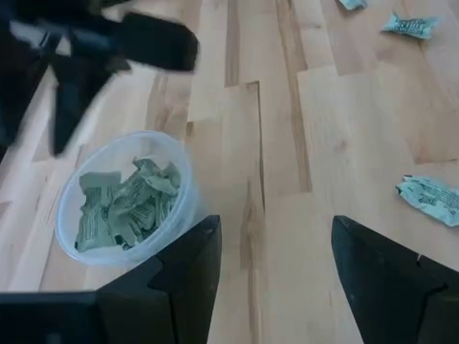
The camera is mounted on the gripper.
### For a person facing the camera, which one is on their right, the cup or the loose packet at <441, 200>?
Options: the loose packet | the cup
the cup

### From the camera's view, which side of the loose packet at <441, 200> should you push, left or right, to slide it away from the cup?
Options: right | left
left

